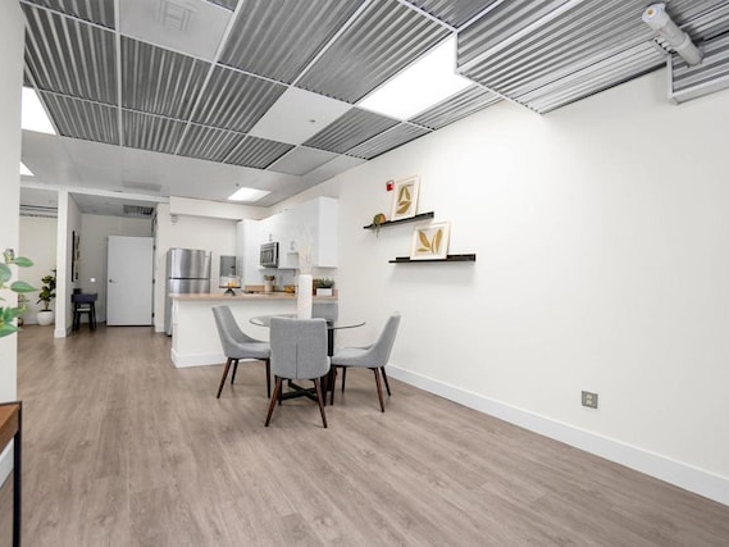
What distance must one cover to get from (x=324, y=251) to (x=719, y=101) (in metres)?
4.25

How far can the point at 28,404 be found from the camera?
3153 millimetres

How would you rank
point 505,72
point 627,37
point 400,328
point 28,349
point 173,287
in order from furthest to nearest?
1. point 173,287
2. point 28,349
3. point 400,328
4. point 505,72
5. point 627,37

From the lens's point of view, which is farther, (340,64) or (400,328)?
(400,328)

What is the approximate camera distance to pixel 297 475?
217cm

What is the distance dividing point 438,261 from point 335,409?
5.78 feet

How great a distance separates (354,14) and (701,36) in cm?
194

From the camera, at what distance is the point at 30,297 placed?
323 inches

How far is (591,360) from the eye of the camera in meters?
2.61

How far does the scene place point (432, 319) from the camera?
3.87 metres

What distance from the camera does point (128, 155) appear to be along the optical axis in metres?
4.77

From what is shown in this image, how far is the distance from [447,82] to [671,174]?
1657 millimetres

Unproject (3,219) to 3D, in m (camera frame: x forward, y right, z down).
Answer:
(1.95, -1.99, -0.30)

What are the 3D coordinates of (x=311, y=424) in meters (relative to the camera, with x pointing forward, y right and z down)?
(2.93, -0.43, 1.22)

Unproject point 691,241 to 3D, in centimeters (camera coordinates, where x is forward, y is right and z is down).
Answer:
(219, 191, -19)

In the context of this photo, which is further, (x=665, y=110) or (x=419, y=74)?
(x=419, y=74)

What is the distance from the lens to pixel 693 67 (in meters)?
2.11

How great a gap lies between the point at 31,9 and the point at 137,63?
0.64m

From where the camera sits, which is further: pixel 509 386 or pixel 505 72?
pixel 509 386

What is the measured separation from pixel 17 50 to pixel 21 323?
8.16 m

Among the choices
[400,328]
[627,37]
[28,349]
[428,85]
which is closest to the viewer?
[627,37]

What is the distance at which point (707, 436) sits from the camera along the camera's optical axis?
2106 millimetres

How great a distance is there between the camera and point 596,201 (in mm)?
2612
